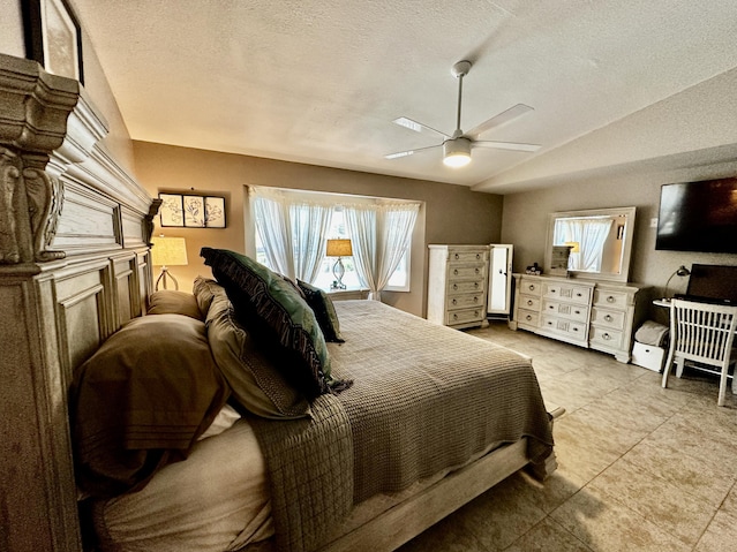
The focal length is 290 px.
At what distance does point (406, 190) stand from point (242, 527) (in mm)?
4085

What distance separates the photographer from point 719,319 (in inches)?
102

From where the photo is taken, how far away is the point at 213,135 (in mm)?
2759

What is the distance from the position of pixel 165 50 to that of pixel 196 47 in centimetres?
18

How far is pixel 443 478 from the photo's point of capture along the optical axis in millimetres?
1374

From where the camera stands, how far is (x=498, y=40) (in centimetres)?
196

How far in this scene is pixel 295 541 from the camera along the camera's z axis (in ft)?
3.05

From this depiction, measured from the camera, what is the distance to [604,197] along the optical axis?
13.0 feet

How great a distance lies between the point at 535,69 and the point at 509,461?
2773mm

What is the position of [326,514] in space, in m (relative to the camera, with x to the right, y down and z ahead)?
(-0.14, 0.82, 1.00)

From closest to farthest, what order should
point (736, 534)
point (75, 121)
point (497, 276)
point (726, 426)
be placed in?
point (75, 121) < point (736, 534) < point (726, 426) < point (497, 276)

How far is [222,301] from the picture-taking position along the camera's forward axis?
144 cm

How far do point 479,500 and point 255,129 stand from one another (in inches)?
129

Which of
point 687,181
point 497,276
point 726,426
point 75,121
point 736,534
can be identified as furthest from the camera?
point 497,276

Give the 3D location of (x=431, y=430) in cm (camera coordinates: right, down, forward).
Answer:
(28, 68, 129)

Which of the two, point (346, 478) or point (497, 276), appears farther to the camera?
point (497, 276)

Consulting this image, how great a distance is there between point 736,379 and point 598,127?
2809 millimetres

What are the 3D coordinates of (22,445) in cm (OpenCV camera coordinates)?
(-69, 34, 58)

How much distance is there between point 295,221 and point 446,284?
2.31 metres

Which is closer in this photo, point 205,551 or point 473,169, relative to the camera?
point 205,551

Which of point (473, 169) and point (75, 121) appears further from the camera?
point (473, 169)

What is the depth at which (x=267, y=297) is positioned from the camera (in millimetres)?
1096

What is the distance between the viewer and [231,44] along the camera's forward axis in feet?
5.83
